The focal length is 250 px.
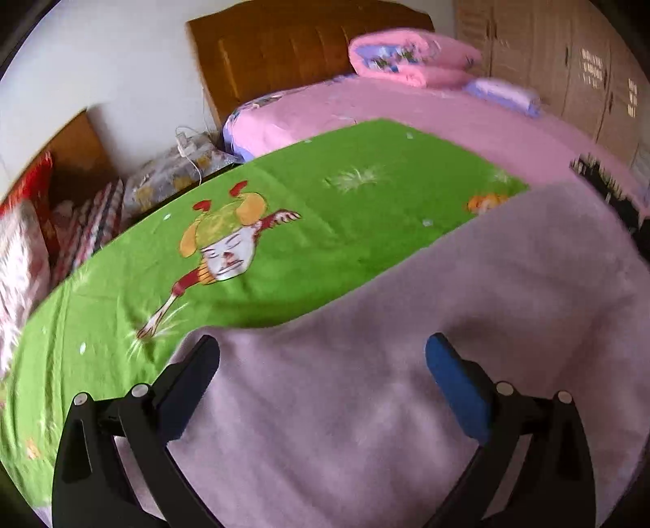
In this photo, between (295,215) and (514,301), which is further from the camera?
(295,215)

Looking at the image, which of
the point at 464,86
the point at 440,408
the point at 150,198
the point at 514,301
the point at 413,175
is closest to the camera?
the point at 440,408

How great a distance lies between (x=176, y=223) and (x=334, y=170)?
0.19m

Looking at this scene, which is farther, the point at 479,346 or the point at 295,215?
the point at 295,215

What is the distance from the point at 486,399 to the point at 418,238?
15.1 cm

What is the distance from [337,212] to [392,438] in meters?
0.19

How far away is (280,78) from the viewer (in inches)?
38.78

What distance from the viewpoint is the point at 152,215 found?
0.28 meters

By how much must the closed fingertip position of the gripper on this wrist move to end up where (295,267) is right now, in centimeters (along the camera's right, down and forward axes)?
(-2.1, -3.6, 6.2)

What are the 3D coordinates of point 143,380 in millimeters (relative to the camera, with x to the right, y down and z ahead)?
(-135, 84, 139)

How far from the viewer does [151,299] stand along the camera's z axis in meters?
0.19

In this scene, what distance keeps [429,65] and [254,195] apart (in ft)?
3.85

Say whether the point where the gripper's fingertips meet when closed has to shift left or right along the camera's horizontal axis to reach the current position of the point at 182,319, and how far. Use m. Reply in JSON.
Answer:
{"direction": "left", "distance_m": 0.110}

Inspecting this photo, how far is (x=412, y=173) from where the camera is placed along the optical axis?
0.26 meters

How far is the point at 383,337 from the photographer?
0.409ft

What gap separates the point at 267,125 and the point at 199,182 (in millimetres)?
353

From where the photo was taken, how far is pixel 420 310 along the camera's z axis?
13.2 cm

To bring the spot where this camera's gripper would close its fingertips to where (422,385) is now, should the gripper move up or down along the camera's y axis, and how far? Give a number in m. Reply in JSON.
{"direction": "down", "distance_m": 0.023}

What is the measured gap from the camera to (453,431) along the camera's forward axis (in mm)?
90

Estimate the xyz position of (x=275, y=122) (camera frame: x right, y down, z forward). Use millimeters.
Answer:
(-152, -458, 686)

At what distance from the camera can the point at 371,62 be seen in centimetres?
98.2

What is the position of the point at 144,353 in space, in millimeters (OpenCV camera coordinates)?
(-142, 67, 154)

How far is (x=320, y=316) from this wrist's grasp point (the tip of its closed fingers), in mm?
12

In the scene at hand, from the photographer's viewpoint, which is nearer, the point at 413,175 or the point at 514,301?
the point at 514,301

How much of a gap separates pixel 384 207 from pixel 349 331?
0.14m

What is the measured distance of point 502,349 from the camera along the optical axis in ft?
0.36

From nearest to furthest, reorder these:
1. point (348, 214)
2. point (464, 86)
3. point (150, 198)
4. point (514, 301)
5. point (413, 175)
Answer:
point (514, 301) < point (348, 214) < point (413, 175) < point (150, 198) < point (464, 86)
